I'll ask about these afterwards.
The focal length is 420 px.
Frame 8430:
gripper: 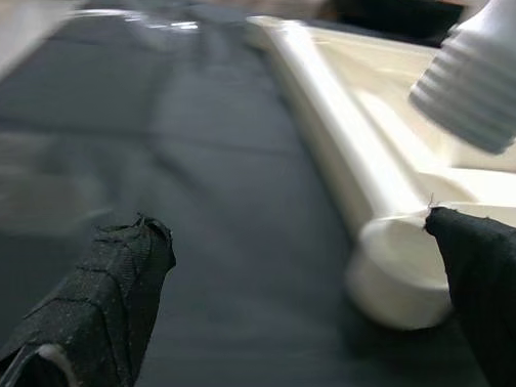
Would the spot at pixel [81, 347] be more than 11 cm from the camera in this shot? No
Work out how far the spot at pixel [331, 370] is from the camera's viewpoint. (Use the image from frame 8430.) ~17.2 cm
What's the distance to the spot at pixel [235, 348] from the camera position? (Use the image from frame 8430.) ~17.4 cm
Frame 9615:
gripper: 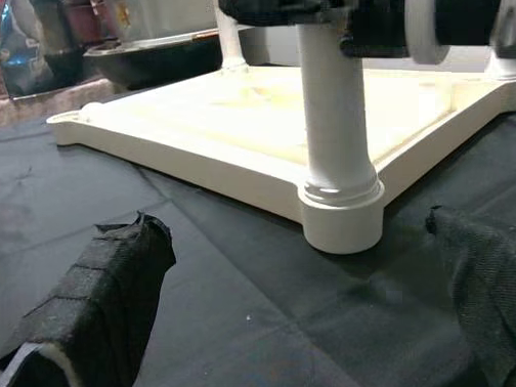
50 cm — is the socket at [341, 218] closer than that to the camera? Yes
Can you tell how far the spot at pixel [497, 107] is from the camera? ~36.3 cm
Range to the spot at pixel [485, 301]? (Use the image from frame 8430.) ~7.8 cm
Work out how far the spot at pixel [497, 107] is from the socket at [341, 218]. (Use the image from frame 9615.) ~24.6 cm
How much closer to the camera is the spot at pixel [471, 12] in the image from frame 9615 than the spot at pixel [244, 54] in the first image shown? 35.1 cm
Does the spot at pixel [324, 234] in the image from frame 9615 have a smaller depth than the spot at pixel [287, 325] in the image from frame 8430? No
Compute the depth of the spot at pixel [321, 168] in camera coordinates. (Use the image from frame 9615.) ~21.0 cm
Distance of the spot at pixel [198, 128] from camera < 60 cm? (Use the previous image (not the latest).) Yes
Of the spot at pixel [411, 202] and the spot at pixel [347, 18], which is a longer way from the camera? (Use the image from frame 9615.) The spot at pixel [411, 202]
